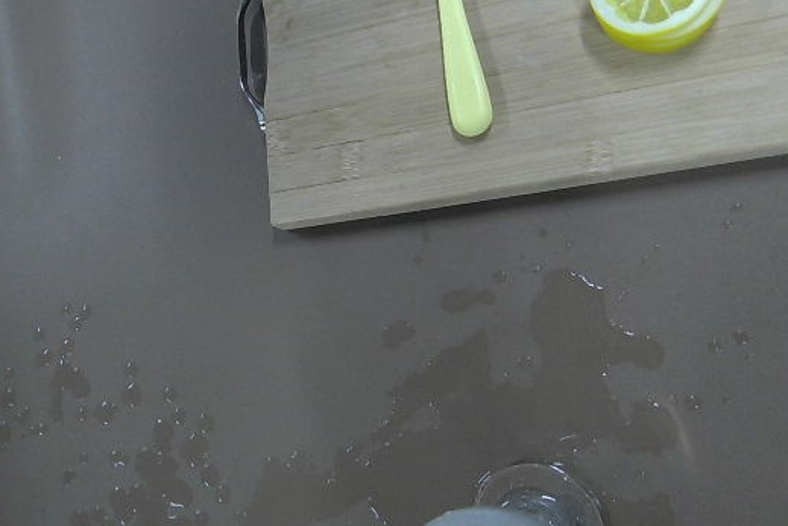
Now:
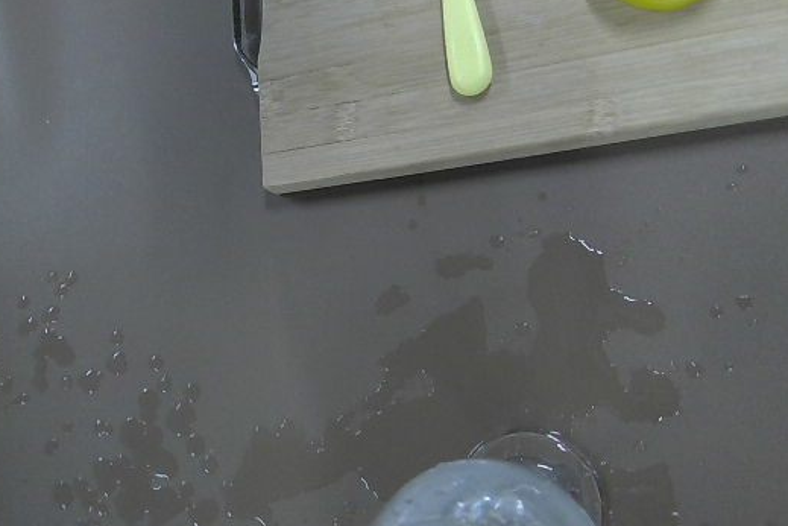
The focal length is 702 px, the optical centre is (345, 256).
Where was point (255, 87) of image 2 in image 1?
[262, 126]
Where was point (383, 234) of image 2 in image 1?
[389, 269]
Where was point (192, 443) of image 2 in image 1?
[205, 472]
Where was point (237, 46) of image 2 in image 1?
[243, 86]
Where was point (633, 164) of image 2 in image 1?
[631, 202]
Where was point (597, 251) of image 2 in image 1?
[597, 286]
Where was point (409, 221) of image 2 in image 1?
[413, 256]
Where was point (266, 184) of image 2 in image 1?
[274, 222]
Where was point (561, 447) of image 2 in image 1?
[564, 478]
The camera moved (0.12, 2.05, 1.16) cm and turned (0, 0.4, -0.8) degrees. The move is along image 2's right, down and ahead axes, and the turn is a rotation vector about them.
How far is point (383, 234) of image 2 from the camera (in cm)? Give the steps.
Match in image 1: (389, 269)
Lens distortion: small
Corrected for the turn = (389, 269) rotated by (0, -0.4, 0.8) degrees = (384, 270)
Parallax in y = 270 − 234 = 36 px
Pixels from centre = 270 − 256 = 14 px
Depth = (focal length × move down − pixels from centre × move ahead) / parallax = (702 × 2.05 − 14 × 1.16) / 36 = (1439.1 − 16.24) / 36 = 1422.86 / 36 = 39.5 cm
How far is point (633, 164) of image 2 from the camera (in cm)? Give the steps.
Match in image 1: (631, 202)
Lens distortion: small
Corrected for the turn = (631, 202) rotated by (0, -0.4, 0.8) degrees = (626, 206)
Parallax in y = 206 − 164 = 42 px
Pixels from centre = 206 − 256 = -50 px
Depth = (focal length × move down − pixels from centre × move ahead) / parallax = (702 × 2.05 − (-50) × 1.16) / 42 = (1439.1 − (-58)) / 42 = 1497.1 / 42 = 35.6 cm
